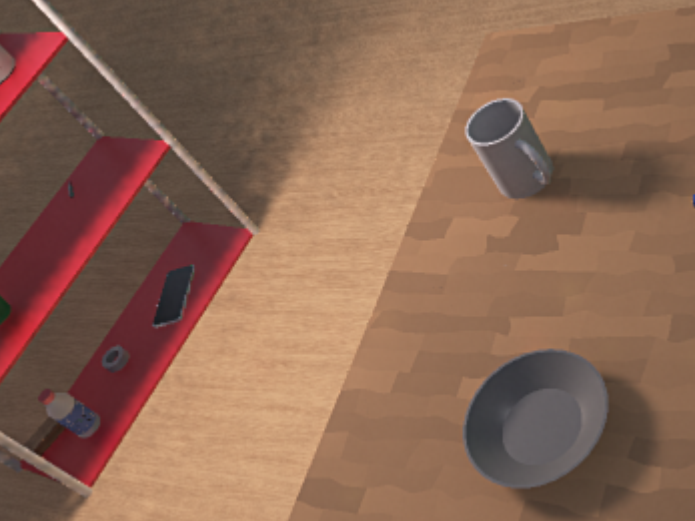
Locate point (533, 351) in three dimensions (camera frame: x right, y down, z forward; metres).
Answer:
(0.178, 0.087, 0.963)

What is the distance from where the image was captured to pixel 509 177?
110.9 centimetres

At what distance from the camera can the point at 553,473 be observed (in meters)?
0.877

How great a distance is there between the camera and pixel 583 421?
90.9 centimetres

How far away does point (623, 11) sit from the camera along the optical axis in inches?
87.34

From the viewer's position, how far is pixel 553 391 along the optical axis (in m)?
0.948

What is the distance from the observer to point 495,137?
114.6 centimetres

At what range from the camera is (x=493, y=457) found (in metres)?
0.930

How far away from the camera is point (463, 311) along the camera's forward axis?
107.5 cm

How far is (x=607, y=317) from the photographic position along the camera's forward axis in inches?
38.25
